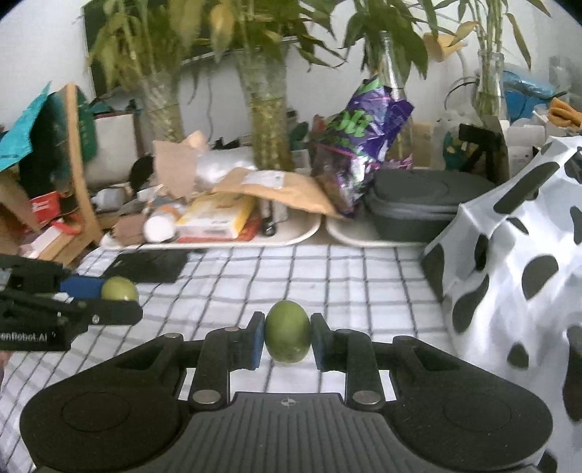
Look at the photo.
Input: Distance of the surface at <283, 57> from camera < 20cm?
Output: No.
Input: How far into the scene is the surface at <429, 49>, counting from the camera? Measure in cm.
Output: About 63.2cm.
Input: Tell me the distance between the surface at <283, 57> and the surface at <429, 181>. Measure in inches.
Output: About 10.9in.
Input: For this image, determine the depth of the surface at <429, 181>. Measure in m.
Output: About 0.338m.
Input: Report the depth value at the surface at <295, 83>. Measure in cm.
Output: About 83.8cm.
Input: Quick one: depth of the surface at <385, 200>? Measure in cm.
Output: About 32.7cm.
